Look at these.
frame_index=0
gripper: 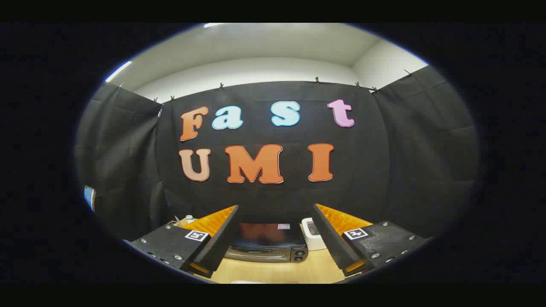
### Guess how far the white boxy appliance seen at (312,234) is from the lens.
52.9 centimetres

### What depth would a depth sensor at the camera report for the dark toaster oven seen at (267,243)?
47.2 centimetres

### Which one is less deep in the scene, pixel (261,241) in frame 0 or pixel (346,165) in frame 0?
Pixel (261,241) in frame 0

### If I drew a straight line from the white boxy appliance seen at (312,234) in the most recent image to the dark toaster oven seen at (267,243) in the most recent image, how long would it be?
21.0 centimetres

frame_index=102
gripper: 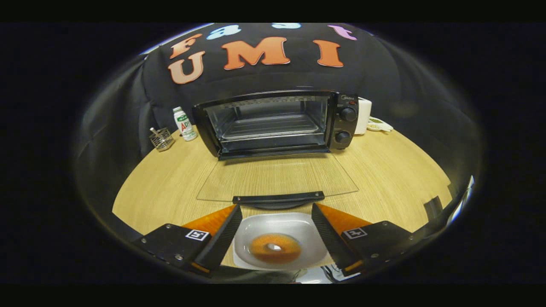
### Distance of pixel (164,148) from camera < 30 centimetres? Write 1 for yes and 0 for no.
0

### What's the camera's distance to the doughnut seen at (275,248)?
17.4 centimetres

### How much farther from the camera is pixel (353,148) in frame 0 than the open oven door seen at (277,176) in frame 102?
58.4 centimetres

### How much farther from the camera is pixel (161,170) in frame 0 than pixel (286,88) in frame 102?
16.4 centimetres

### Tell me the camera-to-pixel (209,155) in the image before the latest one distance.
92.6 centimetres

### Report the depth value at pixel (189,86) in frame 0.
114.4 centimetres

